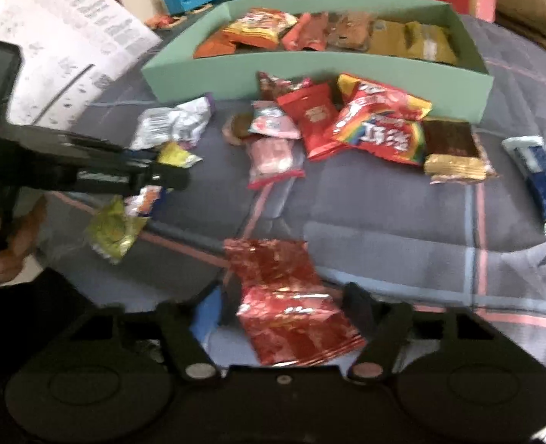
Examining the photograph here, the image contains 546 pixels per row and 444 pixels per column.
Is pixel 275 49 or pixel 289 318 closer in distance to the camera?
pixel 289 318

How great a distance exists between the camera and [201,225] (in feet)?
0.709

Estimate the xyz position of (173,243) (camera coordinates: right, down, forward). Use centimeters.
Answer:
(-7.8, 1.6, 21.3)

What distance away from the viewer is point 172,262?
204 mm

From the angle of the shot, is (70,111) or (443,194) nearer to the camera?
(443,194)

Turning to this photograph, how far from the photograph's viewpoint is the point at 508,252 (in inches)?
5.81

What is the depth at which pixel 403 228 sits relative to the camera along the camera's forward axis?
0.179 meters

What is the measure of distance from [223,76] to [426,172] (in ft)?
0.720

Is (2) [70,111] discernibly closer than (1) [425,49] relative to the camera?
No

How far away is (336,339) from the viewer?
12.4 centimetres

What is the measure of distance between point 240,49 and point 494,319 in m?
0.427

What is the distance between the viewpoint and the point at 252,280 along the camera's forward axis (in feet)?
0.461

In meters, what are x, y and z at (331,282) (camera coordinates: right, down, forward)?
(0.036, 0.037, 0.171)

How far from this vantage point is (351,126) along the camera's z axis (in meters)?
0.202

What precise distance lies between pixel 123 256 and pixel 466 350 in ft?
0.787

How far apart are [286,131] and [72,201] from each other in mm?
257

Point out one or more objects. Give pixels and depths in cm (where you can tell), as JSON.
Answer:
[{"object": "shiny red snack packet", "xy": [287, 303], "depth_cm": 13.4}, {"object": "mint-green box", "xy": [310, 77], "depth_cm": 24.0}, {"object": "printed paper sheet", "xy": [66, 42]}]

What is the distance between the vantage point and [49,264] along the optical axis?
0.236 meters
